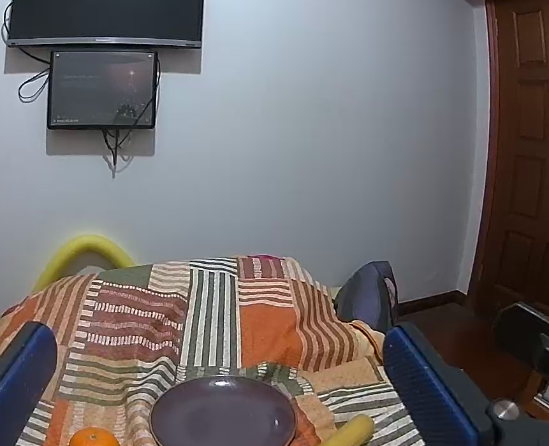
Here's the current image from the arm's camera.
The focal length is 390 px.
[request] Which is closer to where the photo was taken from, point (274, 175) or point (35, 69)?
[reply] point (35, 69)
[request] How far does point (284, 394) lie from the point of view of this shot, in inches? Just the number.
[reply] 20.8
[request] Determine the distance from point (154, 258) to point (229, 276). In inches, please. Just the number.
[reply] 29.4
[request] Point (229, 276) — depth, in inches? Just the number.
[reply] 34.2
[request] Estimate depth: point (42, 27). In inches, please. Just the number.
[reply] 42.4
[request] Report the point-to-point distance between point (118, 132) and point (274, 175). In inches, please. Just the number.
[reply] 26.2
[request] Work out how far point (154, 258) is from the camera's viewpoint. In inches, please. Just the number.
[reply] 59.5
[request] Find the distance between point (42, 27) and point (35, 69). In inches, please. Just the number.
[reply] 6.7
